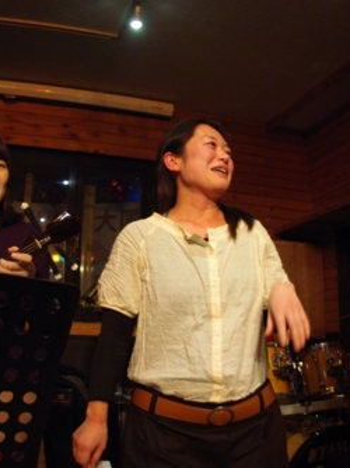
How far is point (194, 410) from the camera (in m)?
1.073
